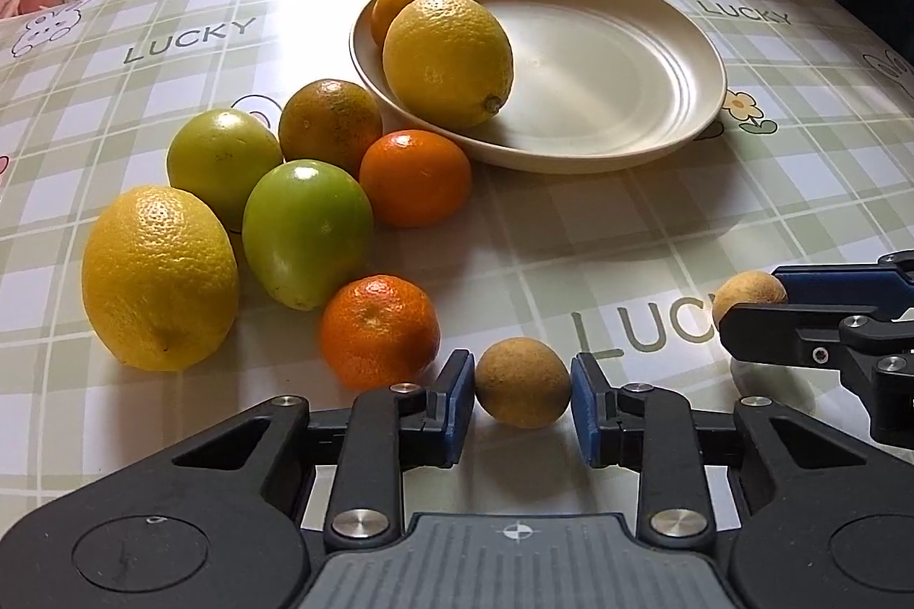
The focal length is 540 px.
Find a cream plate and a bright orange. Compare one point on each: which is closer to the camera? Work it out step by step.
Cream plate: pixel (616, 79), depth ~ 27.4 cm
Bright orange: pixel (379, 333), depth ~ 14.5 cm
Depths: 14.5 < 27.4
Closer: bright orange
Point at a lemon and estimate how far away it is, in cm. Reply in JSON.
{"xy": [158, 267], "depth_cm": 12.5}
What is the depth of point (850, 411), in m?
0.17
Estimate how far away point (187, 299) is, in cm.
13.0
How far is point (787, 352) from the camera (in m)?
0.14
